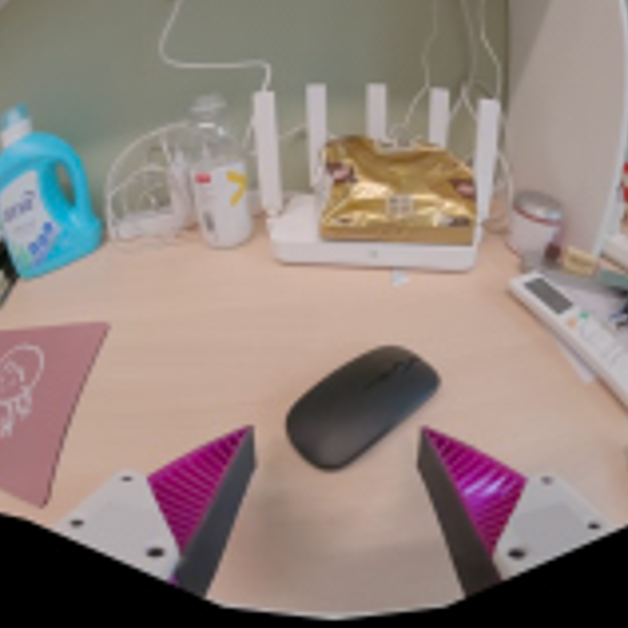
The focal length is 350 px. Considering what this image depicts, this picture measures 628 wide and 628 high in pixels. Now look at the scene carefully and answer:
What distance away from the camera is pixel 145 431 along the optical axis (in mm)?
223

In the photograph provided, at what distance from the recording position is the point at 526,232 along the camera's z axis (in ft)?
1.13

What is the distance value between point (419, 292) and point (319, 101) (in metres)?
0.26

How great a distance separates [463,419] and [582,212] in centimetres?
30.6

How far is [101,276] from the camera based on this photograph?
396 mm

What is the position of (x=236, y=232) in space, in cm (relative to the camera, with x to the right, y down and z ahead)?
(-9.3, -9.6, 40.0)

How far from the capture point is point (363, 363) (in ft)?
0.75

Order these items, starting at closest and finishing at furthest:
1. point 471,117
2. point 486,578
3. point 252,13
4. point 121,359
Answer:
point 486,578
point 121,359
point 252,13
point 471,117

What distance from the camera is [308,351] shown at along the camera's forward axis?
0.28 metres

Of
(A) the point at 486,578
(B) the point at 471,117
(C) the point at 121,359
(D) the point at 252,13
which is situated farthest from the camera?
(B) the point at 471,117

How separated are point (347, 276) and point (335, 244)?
35mm

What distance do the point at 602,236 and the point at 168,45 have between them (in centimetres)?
62.0

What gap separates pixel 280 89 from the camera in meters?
0.41

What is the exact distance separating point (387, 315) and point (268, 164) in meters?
0.21

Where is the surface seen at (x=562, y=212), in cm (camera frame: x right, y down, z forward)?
(29.2, -11.9, 32.0)

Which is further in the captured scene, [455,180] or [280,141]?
[280,141]

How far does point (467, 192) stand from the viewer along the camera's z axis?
0.963ft

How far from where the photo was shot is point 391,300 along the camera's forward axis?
32.0 centimetres

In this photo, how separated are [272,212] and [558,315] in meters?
0.33

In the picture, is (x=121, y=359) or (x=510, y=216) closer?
(x=121, y=359)

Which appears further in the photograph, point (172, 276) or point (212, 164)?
point (172, 276)

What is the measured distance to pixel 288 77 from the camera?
15.69 inches

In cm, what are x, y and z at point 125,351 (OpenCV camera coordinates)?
(-17.5, 3.5, 28.7)
